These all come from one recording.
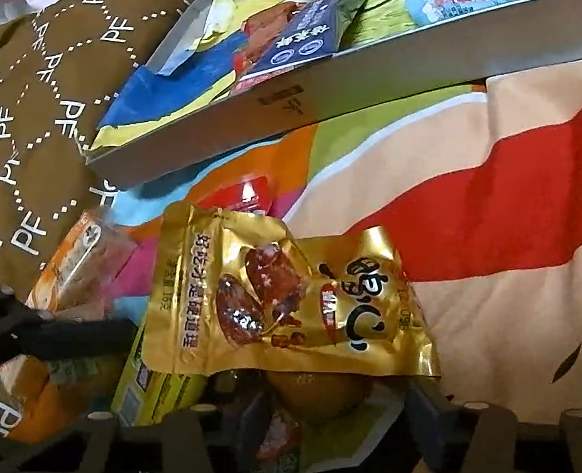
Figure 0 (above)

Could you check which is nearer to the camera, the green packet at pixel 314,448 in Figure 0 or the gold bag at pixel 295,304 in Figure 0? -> The gold bag sits closer.
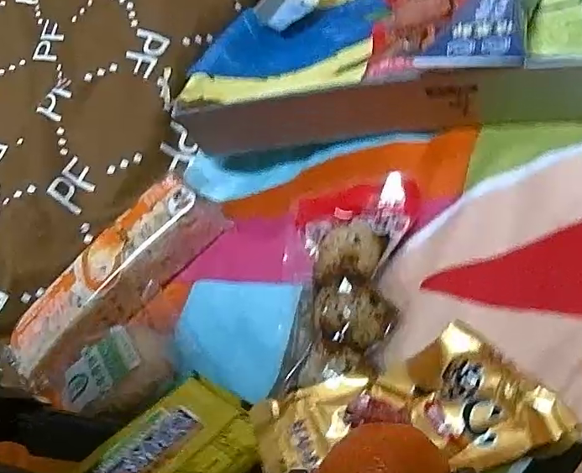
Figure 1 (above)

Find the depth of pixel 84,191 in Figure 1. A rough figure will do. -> Pixel 84,191 in Figure 1 sits about 374 mm away.
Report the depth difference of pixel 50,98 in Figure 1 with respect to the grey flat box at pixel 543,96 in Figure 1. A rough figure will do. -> 162 mm more distance.
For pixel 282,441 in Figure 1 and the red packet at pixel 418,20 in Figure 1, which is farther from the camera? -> My answer is the red packet at pixel 418,20 in Figure 1.
